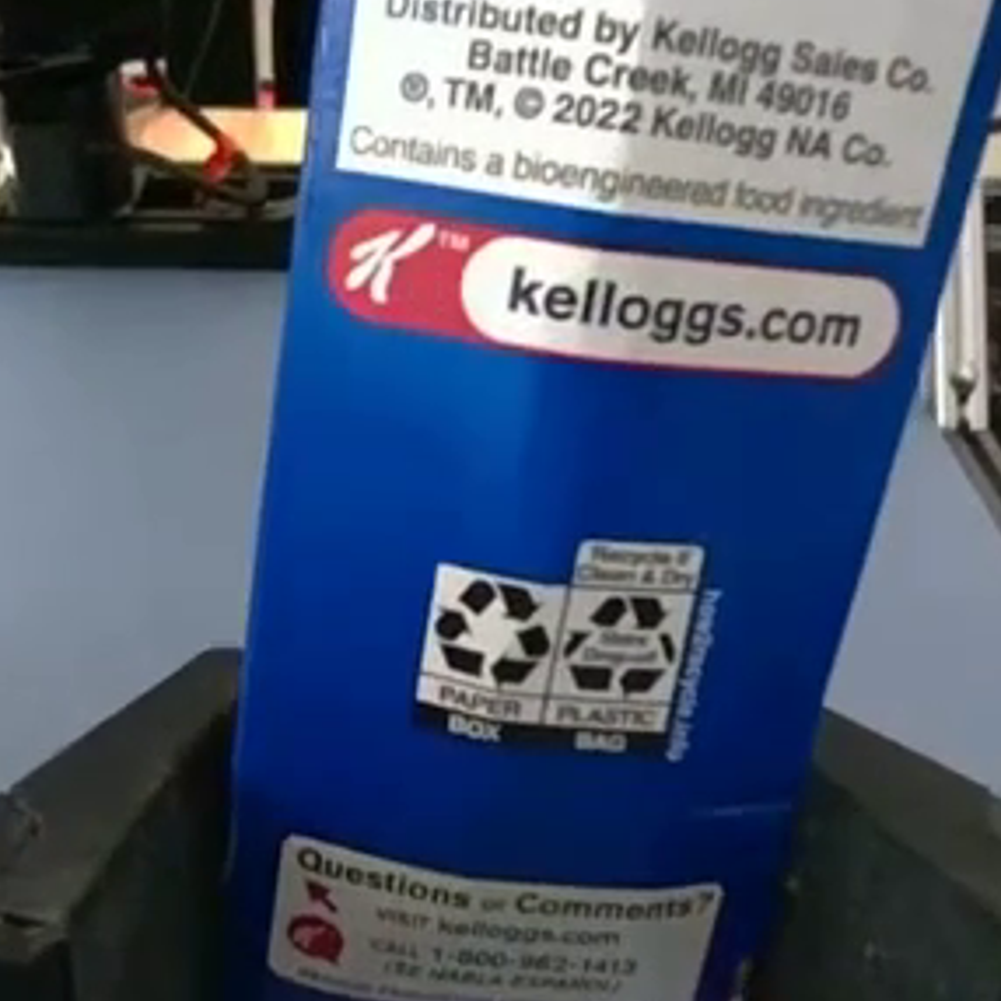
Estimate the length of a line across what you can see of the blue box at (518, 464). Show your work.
Real span ≈ 3.8 cm
Endpoints: (274, 435), (871, 508)
Span in the image = √((871 − 274)² + (508 − 435)²) = 601 px
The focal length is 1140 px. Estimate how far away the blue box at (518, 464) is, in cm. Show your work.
Depth = focal length × real span / span in the image = 1140 × 3.8 / 601 = 7.2 cm
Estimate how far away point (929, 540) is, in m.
0.39
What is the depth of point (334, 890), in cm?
8.1
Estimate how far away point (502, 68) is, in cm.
6.3
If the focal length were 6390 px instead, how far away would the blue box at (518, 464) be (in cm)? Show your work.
Depth = focal length × real span / span in the image = 6390 × 3.8 / 601 = 40.4 cm
